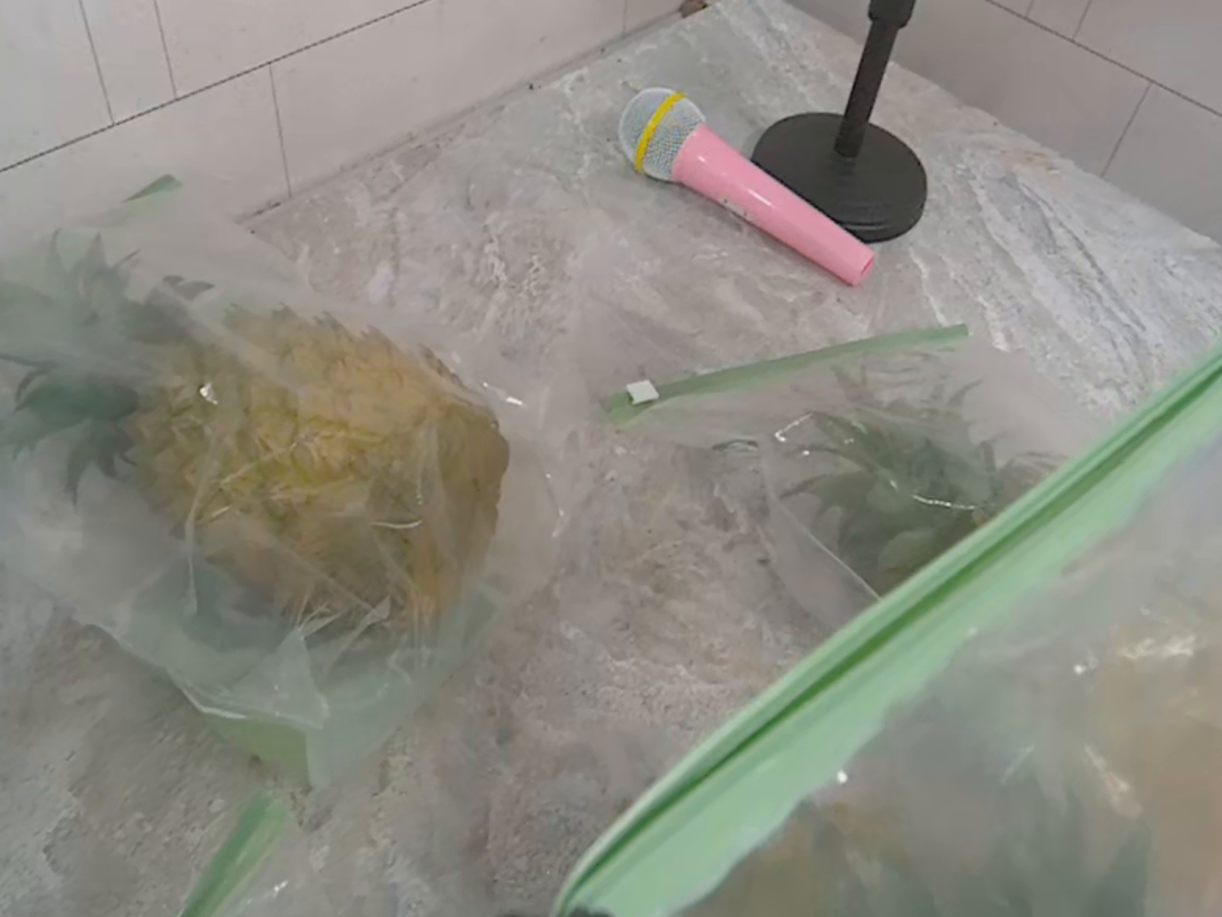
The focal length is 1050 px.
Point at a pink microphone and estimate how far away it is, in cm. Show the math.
Position in the image: (676, 151)
Opposite edges: (627, 106), (843, 282)
Size in the image = √((843 − 627)² + (282 − 106)²) = 279 px
Physical size ≈ 16.7 cm
Distance = focal length × physical size ÷ size in the image = 1050 × 16.7 ÷ 279 = 62.8 cm
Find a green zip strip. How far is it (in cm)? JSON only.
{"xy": [258, 823], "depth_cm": 37.5}
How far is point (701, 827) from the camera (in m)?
0.107
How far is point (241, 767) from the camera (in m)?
0.399
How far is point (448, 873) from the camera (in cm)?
38.1
